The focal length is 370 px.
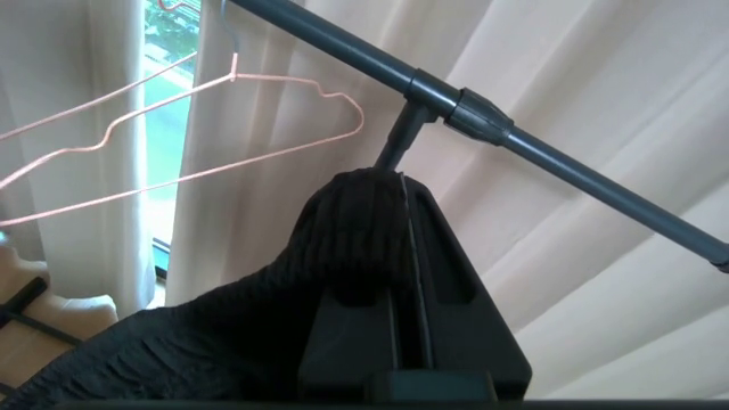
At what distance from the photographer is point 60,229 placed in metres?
0.895

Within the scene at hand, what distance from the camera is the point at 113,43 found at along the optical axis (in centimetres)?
51.2

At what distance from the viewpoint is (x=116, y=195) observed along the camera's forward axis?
73.1 cm

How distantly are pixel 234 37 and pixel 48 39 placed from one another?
0.961 feet

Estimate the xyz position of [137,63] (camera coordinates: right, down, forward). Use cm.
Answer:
(-32.8, -20.5, 53.3)

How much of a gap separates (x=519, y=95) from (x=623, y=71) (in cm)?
10.2

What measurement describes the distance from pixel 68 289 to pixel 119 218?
0.473m

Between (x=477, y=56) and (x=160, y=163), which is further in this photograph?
(x=160, y=163)

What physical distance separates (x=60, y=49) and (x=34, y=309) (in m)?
0.863

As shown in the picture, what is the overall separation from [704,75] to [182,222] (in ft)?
2.920

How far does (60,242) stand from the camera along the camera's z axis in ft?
3.058

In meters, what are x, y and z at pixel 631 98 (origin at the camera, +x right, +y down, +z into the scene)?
(0.298, -0.116, 0.401)

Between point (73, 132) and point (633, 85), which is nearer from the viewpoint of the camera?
point (633, 85)

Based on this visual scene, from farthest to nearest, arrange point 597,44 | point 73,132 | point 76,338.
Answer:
1. point 76,338
2. point 73,132
3. point 597,44

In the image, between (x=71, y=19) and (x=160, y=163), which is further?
(x=160, y=163)

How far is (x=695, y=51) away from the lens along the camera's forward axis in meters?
0.360

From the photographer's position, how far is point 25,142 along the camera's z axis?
2.319ft

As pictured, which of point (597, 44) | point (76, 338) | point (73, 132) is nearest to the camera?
point (597, 44)

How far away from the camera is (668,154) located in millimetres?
438

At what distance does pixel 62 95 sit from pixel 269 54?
1.264 feet

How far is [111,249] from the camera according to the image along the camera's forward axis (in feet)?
3.025

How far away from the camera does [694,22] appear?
34.2cm

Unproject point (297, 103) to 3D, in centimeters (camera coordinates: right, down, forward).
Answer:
(-9.4, -14.9, 54.5)
